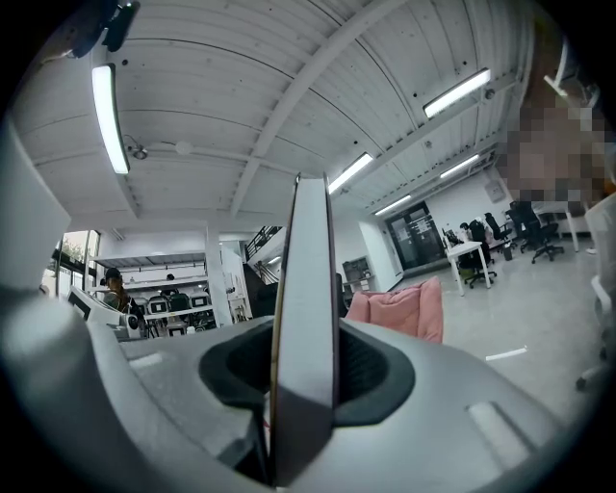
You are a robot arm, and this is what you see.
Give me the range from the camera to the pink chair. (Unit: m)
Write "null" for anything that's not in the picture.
0.75
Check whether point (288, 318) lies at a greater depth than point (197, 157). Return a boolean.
False
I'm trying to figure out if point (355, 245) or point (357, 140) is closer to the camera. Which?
point (357, 140)
